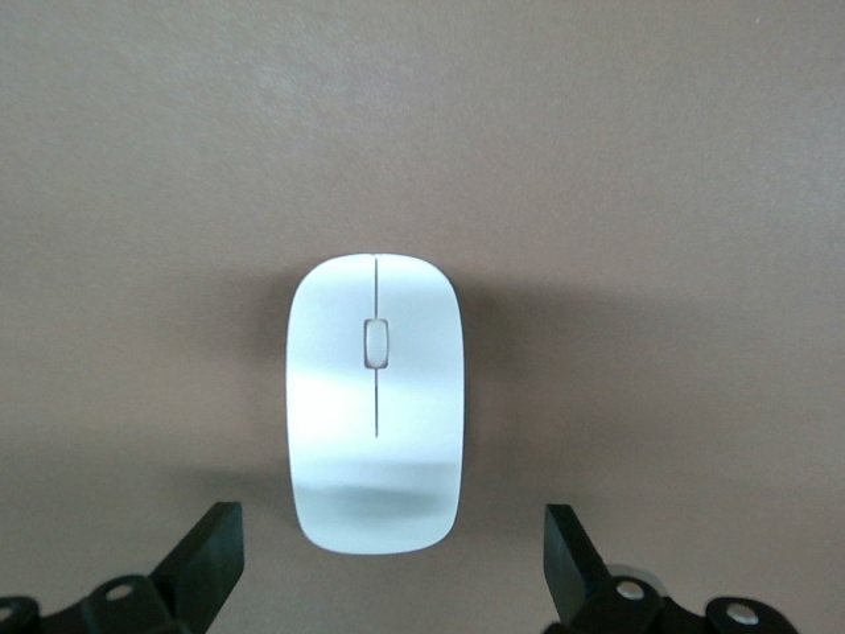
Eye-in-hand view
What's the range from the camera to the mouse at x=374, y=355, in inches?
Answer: Depth: 6.5 inches.
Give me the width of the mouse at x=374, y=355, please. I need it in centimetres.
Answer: My estimate is 5.9 centimetres.
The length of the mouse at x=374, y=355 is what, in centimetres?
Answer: It comes to about 11.0 centimetres.
